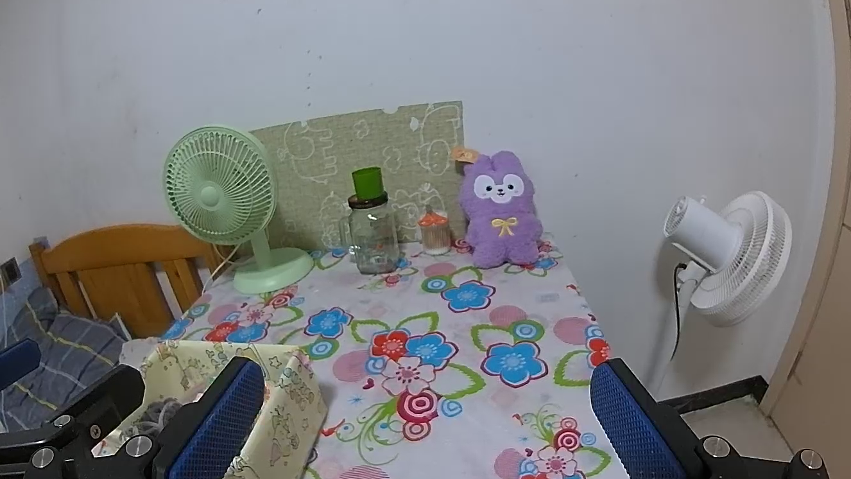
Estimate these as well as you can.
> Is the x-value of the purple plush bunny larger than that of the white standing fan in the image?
no
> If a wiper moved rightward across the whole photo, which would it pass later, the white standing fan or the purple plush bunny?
the white standing fan
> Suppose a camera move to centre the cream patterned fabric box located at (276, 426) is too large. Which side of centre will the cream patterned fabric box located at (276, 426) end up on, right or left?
right
